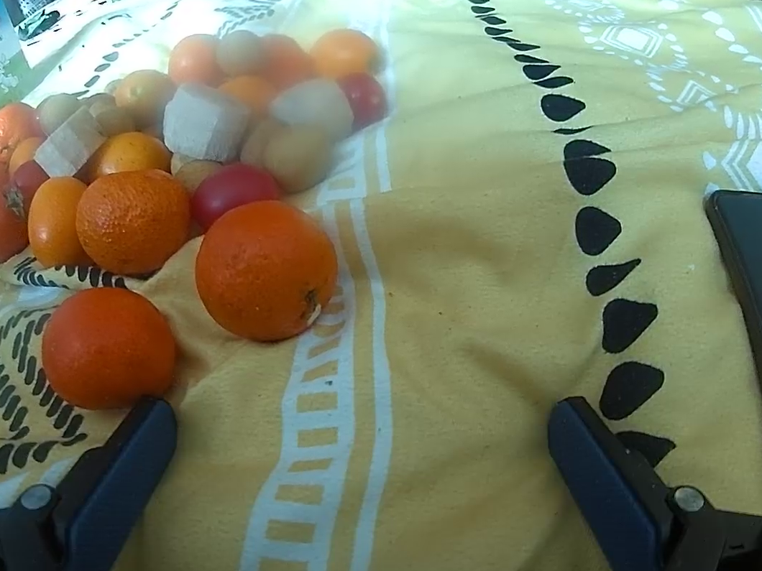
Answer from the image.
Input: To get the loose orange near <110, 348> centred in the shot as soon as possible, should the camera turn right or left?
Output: left
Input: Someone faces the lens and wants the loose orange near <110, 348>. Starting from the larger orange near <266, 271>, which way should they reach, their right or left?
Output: right
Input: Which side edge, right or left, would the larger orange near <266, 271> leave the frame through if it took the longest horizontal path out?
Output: right
